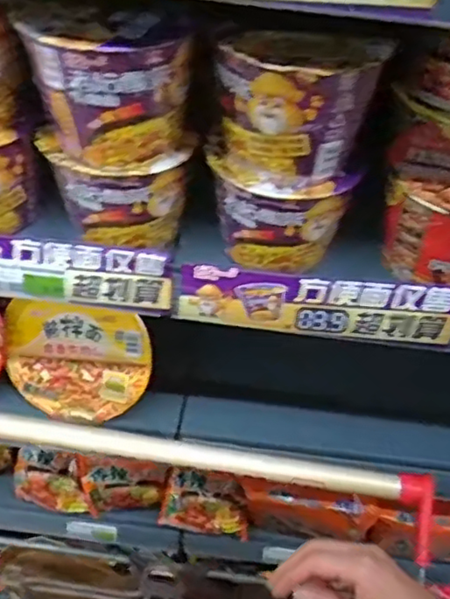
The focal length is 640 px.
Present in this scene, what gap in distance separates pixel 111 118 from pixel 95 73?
4.0 centimetres

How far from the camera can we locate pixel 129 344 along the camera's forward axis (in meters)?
0.755

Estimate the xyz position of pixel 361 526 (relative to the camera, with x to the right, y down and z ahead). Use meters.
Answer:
(0.190, 0.318, 0.885)

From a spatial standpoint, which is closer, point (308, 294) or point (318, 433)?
point (308, 294)

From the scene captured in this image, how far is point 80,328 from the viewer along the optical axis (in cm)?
76.1

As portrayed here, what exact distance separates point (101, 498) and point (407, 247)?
0.652m

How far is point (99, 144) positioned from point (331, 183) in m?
0.181

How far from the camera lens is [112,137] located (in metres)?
0.477

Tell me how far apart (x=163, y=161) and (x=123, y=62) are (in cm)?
9.5

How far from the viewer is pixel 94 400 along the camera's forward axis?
78.1 cm

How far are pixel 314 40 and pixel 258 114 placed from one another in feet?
0.228

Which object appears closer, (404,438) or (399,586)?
(399,586)

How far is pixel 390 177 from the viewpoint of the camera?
515 mm

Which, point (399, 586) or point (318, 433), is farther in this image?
point (318, 433)

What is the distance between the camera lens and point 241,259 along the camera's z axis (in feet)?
1.872

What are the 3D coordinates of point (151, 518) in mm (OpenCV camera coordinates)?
(-114, 339, 1001)

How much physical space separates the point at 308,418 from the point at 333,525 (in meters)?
0.191

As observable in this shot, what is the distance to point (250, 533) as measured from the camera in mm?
1011

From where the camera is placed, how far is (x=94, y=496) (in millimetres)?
976

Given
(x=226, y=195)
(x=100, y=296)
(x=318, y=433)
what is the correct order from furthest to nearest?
(x=318, y=433) → (x=100, y=296) → (x=226, y=195)

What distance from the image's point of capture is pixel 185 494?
965 mm

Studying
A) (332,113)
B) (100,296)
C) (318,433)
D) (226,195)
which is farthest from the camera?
(318,433)

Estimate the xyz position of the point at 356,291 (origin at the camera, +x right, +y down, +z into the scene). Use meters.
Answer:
(0.116, -0.007, 0.553)
